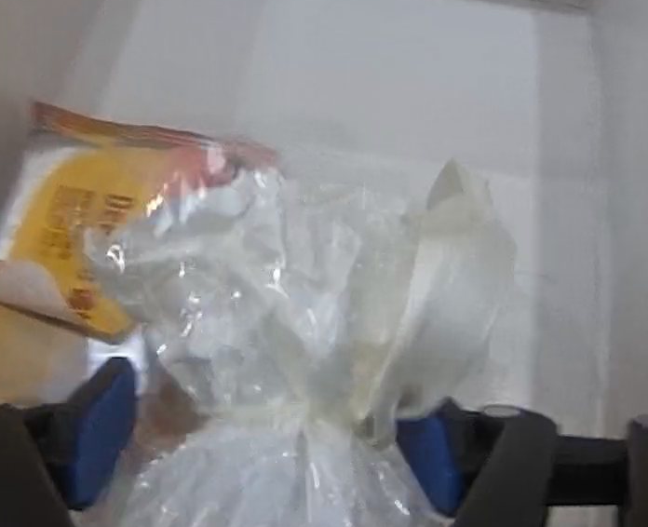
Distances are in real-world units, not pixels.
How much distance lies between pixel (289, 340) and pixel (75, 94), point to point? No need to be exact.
approx 7 inches
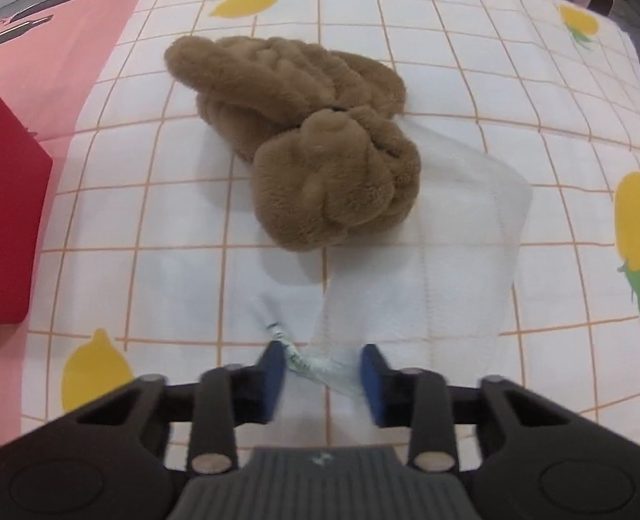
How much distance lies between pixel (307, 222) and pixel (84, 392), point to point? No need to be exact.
approx 5 inches
